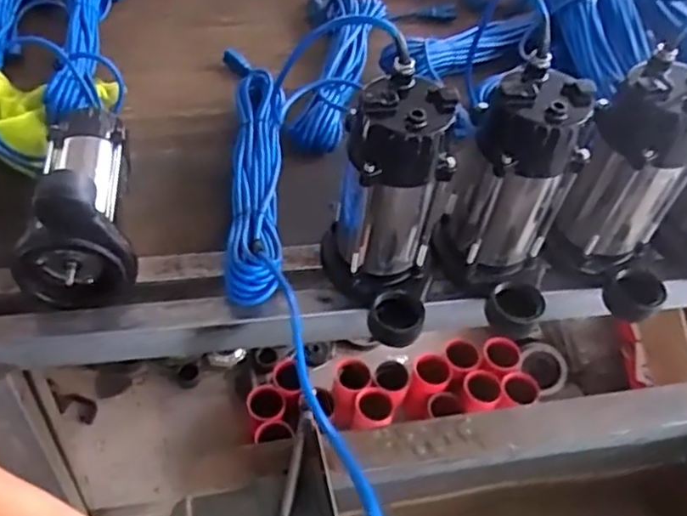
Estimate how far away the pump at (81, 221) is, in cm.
74.0
